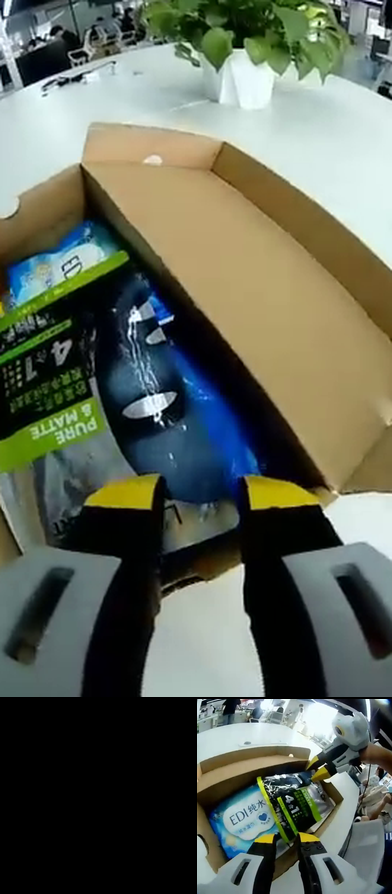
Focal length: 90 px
At what distance from the camera does the spot at [342, 850] appear?
approximately 23.4 cm
At what distance from the camera does the green label at pixel [290, 802] appear?
approximately 14.9 cm
At what distance from the camera does the spot at [357, 764] appear?
approximately 14.5 cm
At what distance from the camera does the spot at [316, 815] appear?
approximately 16.5 cm
At what distance from the camera does the spot at [299, 736] appear?
approximately 70.8 cm
At what distance from the camera does the spot at [281, 801] appear?
approximately 14.3 cm
